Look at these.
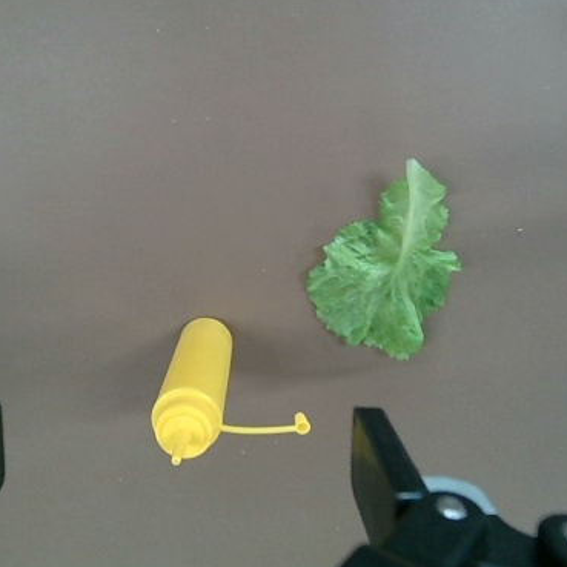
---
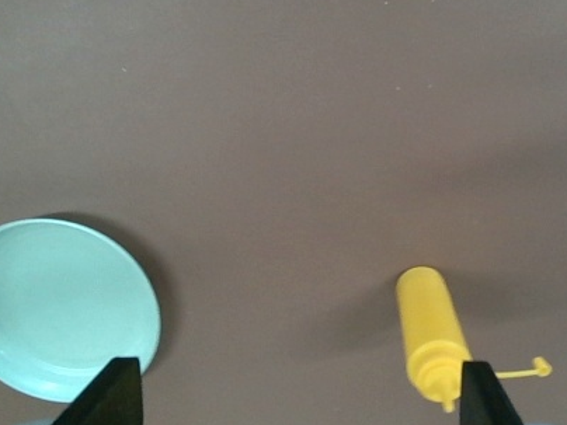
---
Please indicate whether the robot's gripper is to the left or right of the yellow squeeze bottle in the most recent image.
left
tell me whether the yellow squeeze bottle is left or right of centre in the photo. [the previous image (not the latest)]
left
